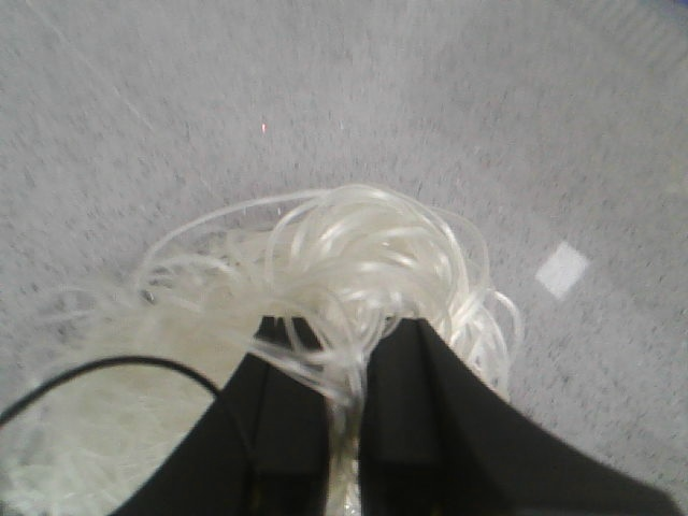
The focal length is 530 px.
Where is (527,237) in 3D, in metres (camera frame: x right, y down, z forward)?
(0.132, 0.002, 0.384)

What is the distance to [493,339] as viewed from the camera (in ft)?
1.100

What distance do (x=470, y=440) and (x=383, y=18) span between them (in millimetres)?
439

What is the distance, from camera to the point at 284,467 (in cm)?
7.3

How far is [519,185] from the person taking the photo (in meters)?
0.405

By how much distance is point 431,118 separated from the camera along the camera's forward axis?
413 millimetres

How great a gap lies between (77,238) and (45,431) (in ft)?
0.349

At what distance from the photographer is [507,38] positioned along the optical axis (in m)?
0.486

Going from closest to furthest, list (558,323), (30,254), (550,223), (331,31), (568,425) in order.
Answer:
(30,254) → (568,425) → (558,323) → (550,223) → (331,31)

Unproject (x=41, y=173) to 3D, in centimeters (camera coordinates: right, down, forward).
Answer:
(-17.7, -3.5, 31.0)

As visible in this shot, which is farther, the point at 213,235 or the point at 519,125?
the point at 519,125

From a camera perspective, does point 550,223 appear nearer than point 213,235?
No

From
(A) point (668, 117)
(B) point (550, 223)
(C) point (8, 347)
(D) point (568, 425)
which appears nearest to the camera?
(C) point (8, 347)

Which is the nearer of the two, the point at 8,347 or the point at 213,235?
the point at 8,347

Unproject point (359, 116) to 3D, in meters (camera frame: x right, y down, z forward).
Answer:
(0.011, -0.088, 0.395)

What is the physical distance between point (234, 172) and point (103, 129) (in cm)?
8.5

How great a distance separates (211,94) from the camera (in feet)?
1.211

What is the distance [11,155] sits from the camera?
31.0 cm

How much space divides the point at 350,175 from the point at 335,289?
23.2 centimetres

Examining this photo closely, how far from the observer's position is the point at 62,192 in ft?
1.009

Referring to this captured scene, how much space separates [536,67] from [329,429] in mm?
469

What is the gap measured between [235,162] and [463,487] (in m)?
0.301

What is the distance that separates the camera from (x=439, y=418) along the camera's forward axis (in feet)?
0.275
